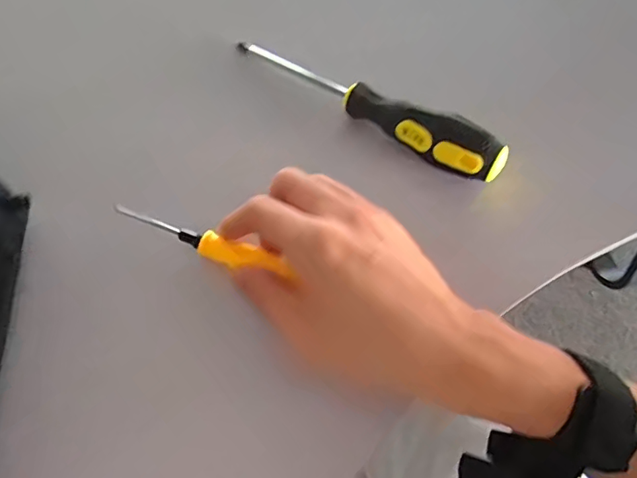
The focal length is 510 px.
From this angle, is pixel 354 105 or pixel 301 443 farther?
pixel 301 443

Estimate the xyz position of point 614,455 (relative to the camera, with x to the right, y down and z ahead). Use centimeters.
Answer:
(13.2, 9.7, 22.7)

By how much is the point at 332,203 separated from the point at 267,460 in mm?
278

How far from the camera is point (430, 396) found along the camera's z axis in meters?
0.238

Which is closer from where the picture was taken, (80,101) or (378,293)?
(378,293)

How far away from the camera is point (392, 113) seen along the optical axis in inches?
12.91

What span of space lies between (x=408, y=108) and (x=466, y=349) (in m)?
0.162

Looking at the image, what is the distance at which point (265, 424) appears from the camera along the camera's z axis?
440mm

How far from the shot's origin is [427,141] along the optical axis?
0.312 m

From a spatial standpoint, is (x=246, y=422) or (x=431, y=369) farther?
(x=246, y=422)

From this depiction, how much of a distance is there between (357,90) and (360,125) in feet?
0.077

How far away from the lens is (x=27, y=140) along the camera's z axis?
1.018 feet

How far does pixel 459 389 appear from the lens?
233mm

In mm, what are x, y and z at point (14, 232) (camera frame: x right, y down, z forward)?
(-166, -4, 277)

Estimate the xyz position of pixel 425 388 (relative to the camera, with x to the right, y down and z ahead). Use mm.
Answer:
(50, 70, 238)

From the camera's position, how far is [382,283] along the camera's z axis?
0.233 meters

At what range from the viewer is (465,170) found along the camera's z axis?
31.1 centimetres

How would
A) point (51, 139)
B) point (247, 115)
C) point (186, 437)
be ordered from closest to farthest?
point (51, 139) → point (247, 115) → point (186, 437)

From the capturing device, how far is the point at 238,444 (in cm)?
43.3

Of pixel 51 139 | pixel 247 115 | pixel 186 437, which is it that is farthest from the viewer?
pixel 186 437

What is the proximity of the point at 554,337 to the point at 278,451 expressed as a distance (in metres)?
0.867

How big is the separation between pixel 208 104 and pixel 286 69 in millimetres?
60

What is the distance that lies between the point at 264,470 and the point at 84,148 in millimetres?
294
